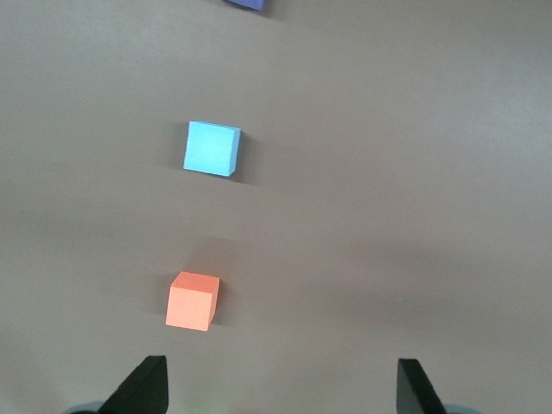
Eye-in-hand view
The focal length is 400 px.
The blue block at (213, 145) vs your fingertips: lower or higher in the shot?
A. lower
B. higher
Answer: B
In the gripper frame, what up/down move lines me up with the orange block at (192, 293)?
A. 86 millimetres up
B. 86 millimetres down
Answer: B
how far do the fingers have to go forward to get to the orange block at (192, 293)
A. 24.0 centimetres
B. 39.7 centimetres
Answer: B
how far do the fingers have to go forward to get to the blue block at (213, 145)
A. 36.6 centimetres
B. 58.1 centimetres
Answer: A
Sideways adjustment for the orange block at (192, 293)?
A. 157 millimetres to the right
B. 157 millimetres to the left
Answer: B
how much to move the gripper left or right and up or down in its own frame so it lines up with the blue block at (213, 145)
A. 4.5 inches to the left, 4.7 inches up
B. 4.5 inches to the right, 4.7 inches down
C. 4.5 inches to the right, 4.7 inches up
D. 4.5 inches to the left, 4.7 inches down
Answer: A
